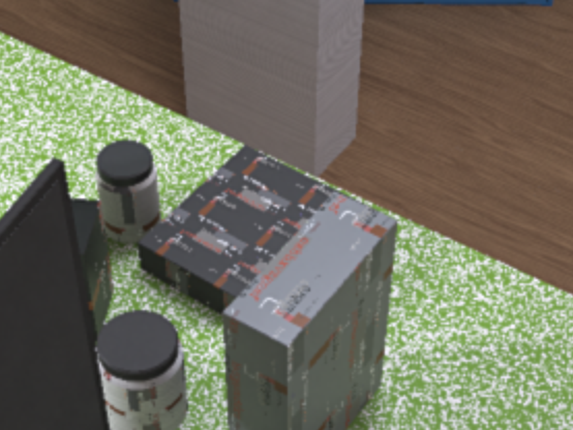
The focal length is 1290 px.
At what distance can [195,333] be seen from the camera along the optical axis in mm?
1248

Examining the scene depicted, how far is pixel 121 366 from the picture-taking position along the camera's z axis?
1.088 metres

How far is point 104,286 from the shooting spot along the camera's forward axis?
124.3cm

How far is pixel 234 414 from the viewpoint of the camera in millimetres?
1065

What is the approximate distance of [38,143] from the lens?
144.2 cm

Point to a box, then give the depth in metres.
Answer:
(307,344), 0.988 metres

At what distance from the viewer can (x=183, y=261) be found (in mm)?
1262

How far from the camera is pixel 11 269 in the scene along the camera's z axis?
30.71 inches

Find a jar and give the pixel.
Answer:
(143,375)
